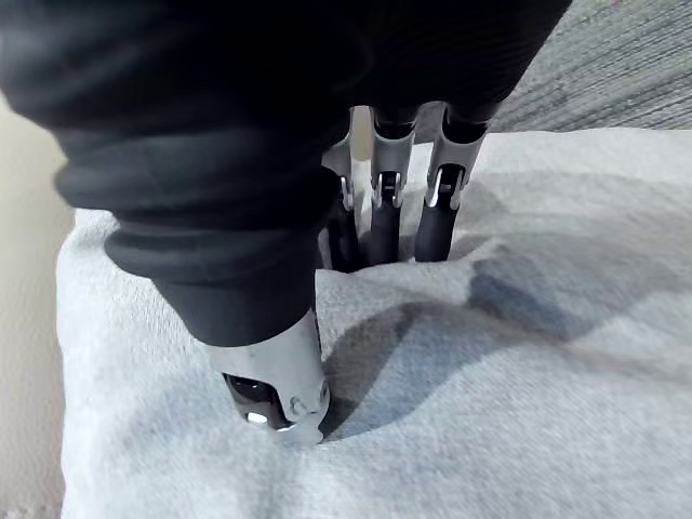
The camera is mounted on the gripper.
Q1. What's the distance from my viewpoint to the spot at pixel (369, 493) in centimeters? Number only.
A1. 8.8

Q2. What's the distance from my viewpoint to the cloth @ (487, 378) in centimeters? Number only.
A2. 10.0

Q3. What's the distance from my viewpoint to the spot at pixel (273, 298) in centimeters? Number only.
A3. 6.2

